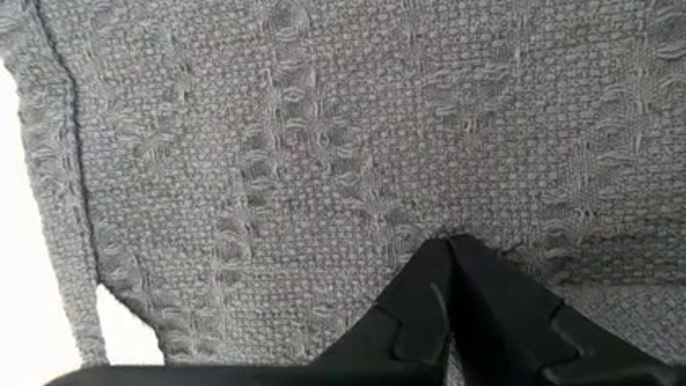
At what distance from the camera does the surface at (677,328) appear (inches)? 3.6 inches
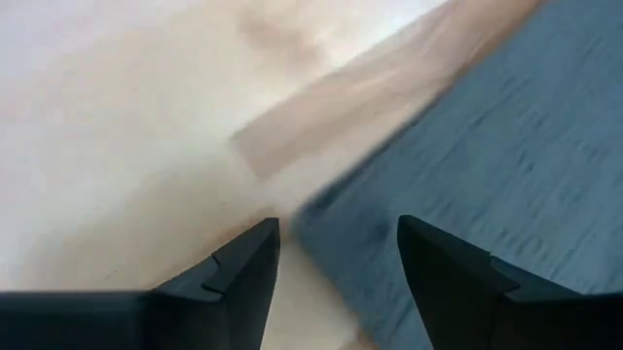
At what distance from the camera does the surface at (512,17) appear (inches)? 6.0 inches
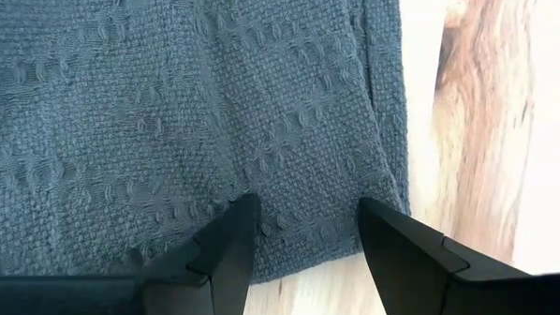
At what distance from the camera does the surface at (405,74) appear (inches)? 4.1 inches
